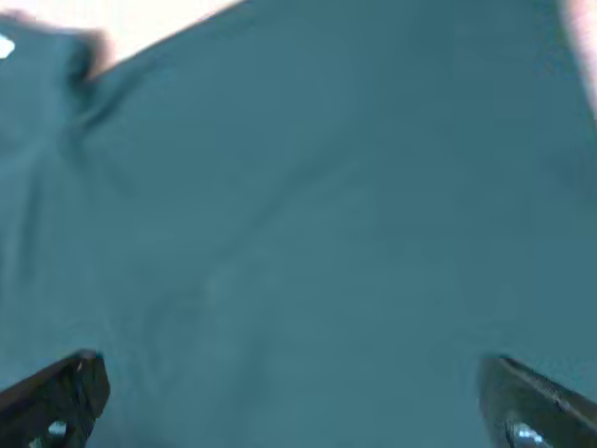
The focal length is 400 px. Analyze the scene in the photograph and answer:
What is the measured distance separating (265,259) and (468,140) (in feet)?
0.576

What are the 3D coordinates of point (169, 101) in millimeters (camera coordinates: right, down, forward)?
(-113, -107, 350)

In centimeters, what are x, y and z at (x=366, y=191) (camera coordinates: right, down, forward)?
(5.1, -2.5, 30.3)

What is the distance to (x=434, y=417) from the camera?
296 millimetres

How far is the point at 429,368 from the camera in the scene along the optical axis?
11.62 inches

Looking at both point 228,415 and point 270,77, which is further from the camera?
point 228,415

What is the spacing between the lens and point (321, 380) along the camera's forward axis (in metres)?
0.320

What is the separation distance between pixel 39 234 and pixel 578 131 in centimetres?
47.1

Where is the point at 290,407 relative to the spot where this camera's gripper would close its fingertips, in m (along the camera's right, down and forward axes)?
(-0.005, 0.115, 0.234)

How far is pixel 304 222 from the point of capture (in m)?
0.318

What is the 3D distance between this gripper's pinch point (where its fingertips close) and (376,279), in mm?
217

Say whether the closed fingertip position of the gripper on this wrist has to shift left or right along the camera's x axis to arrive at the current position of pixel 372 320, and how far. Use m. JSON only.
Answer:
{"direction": "right", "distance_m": 0.058}

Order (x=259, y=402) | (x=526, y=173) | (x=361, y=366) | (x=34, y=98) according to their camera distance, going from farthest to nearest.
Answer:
(x=34, y=98) > (x=259, y=402) > (x=361, y=366) > (x=526, y=173)

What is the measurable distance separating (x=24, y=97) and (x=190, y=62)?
0.195m

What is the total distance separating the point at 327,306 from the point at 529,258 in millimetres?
145

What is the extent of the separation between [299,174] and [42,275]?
0.947ft

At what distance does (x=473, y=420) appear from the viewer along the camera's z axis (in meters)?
0.288

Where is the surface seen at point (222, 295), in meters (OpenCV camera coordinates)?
(-0.065, 0.061, 0.343)

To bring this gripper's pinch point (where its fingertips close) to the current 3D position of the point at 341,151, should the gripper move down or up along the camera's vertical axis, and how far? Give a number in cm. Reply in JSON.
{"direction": "up", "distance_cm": 9.0}

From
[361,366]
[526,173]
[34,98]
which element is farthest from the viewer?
[34,98]

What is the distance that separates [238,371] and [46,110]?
1.029ft

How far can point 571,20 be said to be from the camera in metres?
0.259

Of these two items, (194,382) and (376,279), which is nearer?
(376,279)

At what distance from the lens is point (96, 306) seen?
384mm

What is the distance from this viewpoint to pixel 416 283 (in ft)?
0.969

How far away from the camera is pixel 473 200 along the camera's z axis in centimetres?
28.1

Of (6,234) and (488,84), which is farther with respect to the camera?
(6,234)
